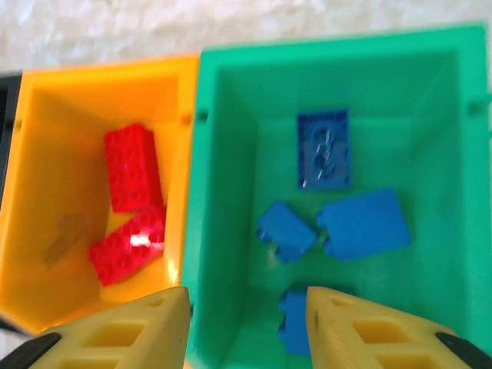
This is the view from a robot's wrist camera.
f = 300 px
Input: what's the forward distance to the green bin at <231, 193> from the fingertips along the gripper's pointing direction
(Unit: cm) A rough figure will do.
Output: 8
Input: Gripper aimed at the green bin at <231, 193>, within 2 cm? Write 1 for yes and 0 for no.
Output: 1
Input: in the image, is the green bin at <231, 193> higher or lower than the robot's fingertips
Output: higher
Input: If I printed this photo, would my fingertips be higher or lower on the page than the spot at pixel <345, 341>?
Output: higher
